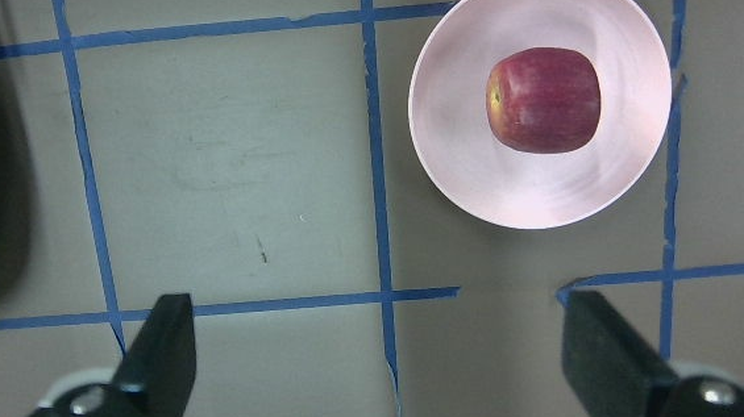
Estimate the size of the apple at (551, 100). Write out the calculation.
Physical span ≈ 7.5 cm
Endpoints: (486, 100), (599, 100)
Apparent span = 599 - 486 = 113 px
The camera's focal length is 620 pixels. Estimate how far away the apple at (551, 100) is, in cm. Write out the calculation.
Distance from the camera = focal length · physical span / apparent span = 620 · 7.5 / 113 = 41.2 cm
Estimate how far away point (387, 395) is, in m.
0.55
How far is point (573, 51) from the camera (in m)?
0.43
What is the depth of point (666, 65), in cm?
45.2
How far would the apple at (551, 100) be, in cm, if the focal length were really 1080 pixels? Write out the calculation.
Distance from the camera = focal length · physical span / apparent span = 1080 · 7.5 / 113 = 71.7 cm
